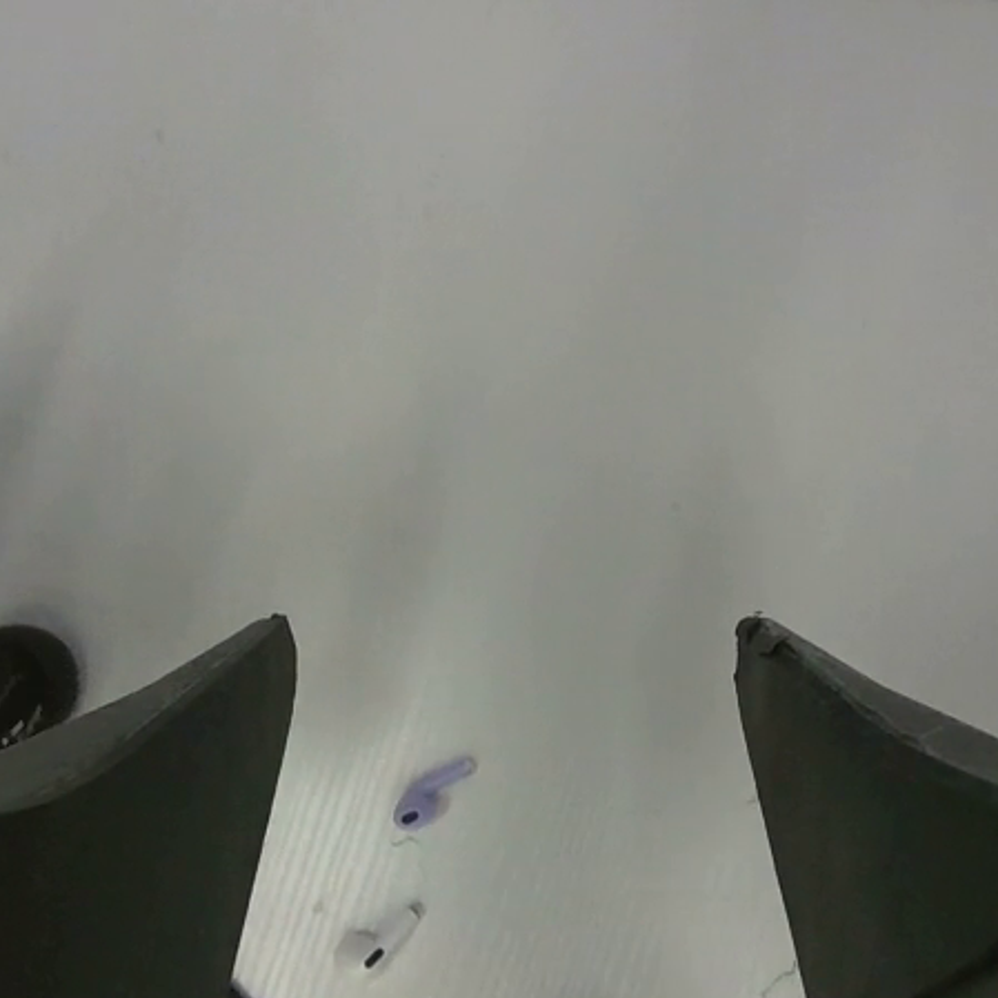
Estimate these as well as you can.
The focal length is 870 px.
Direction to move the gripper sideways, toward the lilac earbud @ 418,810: left.
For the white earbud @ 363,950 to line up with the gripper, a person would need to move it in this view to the right.
